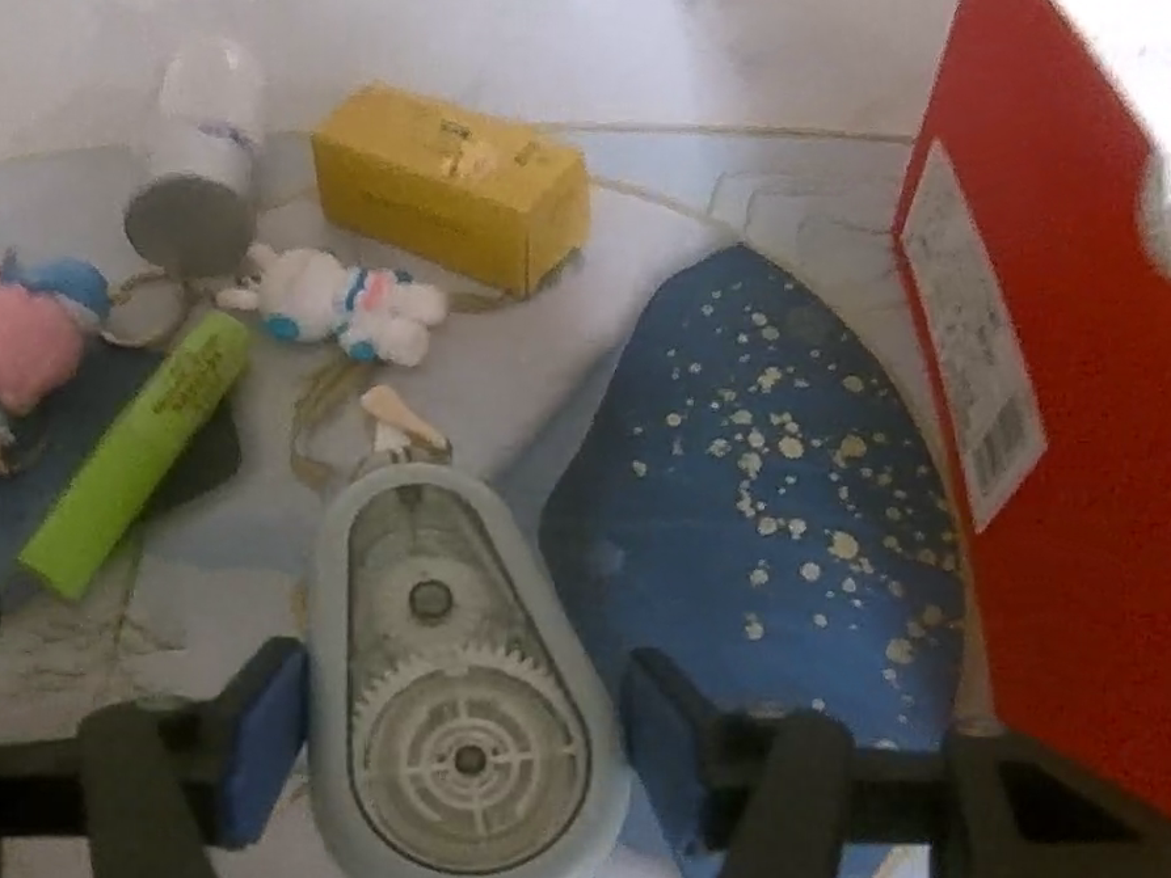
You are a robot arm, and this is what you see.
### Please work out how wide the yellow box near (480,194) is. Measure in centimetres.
4.1 cm

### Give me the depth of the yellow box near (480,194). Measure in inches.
9.5 in

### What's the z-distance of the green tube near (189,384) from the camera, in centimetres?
23.1 cm

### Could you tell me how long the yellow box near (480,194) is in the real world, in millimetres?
80 mm

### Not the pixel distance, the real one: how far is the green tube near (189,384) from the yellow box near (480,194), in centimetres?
8.6 cm

